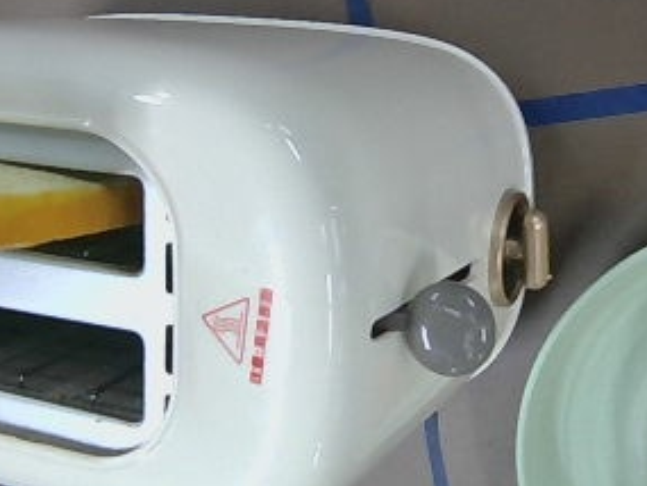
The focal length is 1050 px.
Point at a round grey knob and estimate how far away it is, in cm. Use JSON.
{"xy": [448, 321], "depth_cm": 26.2}
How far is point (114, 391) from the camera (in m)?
0.300
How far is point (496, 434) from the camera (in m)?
0.429
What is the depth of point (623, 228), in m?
0.388
